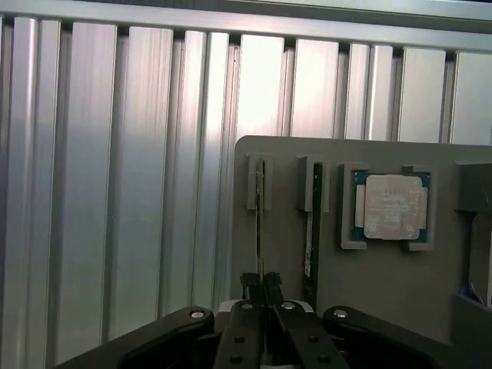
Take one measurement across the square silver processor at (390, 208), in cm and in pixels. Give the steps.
Real size ≈ 4.3 cm
Endpoints: (390, 239), (392, 175)
Apparent size = √((392 − 390)² + (239 − 175)²) = 64 px
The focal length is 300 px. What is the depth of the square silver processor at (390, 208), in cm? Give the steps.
Distance from the camera = focal length × real size / apparent size = 300 × 4.3 / 64 = 20.2 cm
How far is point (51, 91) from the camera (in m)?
0.21
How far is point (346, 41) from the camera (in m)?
0.22
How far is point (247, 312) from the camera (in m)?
0.10
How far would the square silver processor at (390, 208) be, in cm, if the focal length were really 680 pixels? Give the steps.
Distance from the camera = focal length × real size / apparent size = 680 × 4.3 / 64 = 45.7 cm
